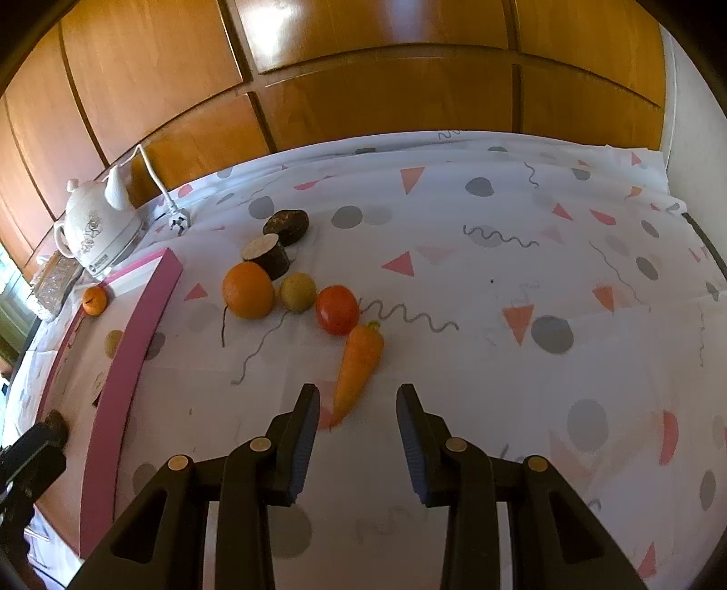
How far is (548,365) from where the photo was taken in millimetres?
132

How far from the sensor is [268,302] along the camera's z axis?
0.185m

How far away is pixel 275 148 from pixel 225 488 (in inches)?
18.07

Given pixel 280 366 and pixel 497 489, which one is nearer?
pixel 497 489

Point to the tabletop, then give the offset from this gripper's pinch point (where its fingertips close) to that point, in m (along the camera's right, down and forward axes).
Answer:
(500, 363), offset (0.080, -0.010, 0.011)

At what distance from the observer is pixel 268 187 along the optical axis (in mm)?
339

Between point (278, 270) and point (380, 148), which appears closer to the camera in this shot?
point (278, 270)

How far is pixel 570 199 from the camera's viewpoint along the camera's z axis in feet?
0.717

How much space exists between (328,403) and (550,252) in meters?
0.206

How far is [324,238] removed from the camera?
244 mm

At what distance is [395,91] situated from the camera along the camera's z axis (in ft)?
0.974

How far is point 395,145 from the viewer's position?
1.130 feet

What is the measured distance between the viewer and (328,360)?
6.45 inches

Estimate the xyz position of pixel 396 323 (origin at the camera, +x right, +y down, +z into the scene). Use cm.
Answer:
(2.5, 0.5, 17.2)

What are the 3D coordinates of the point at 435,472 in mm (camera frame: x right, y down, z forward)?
(22, 44, 67)

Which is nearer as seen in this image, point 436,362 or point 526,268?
point 436,362

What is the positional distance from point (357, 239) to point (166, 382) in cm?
19.5

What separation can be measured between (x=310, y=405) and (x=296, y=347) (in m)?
0.077
